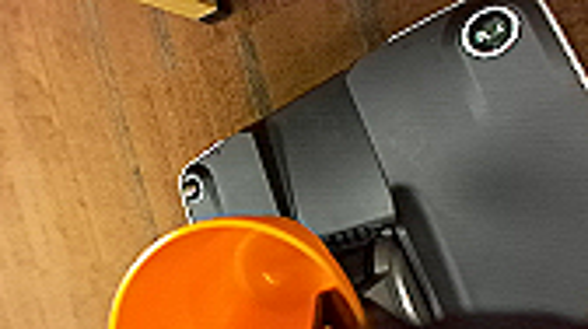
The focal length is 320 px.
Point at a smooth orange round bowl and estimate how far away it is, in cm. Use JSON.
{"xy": [239, 271], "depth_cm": 16.7}
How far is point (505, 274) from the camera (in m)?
0.369
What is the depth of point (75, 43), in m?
1.204
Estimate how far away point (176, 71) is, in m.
0.977
